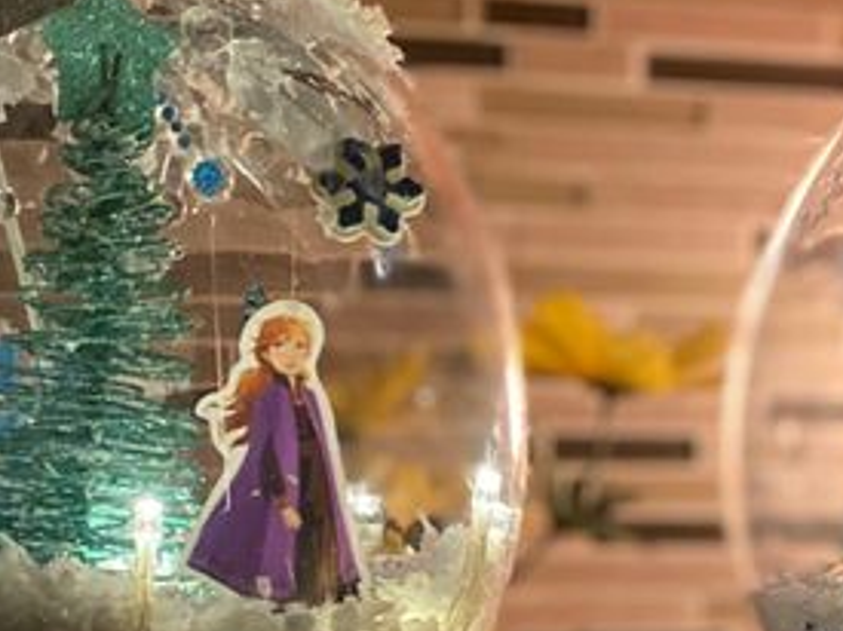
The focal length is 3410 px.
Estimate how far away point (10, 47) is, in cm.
75.3
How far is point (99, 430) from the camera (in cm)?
73.7
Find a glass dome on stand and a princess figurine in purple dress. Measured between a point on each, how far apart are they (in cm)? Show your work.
Glass dome on stand: at (26, 335), depth ~ 73.4 cm
Princess figurine in purple dress: at (277, 470), depth ~ 75.5 cm
Gap in the image plane ~ 5.9 cm
Depth gap = 75.5 - 73.4 = 2.1 cm
Distance = sqrt(gap in the image plane**2 + depth gap**2) = sqrt(5.9**2 + 2.1**2) = 6.3 cm
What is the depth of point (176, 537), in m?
0.744
